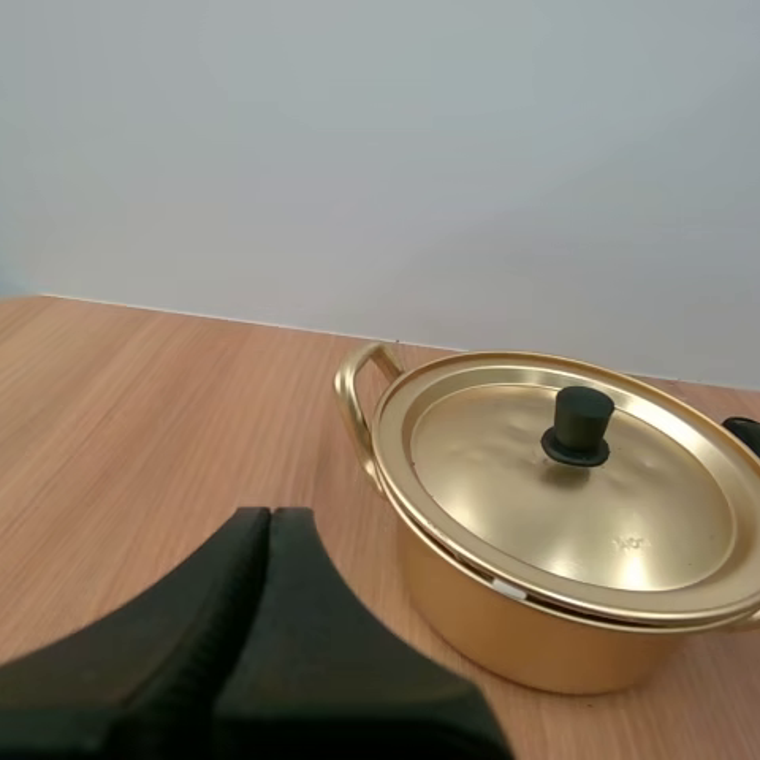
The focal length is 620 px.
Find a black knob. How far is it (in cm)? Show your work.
Location: (585, 410)
Endpoints: (573, 464), (581, 387)
Apparent span = √((581 − 573)² + (464 − 387)²) = 77 px
Real span ≈ 3.3 cm
Distance = focal length × real span ÷ apparent span = 620 × 3.3 ÷ 77 = 26.6 cm
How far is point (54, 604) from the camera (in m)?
0.26
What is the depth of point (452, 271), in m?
0.46
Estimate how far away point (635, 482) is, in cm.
24.8
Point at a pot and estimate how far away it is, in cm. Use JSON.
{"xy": [591, 526], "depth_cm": 22.4}
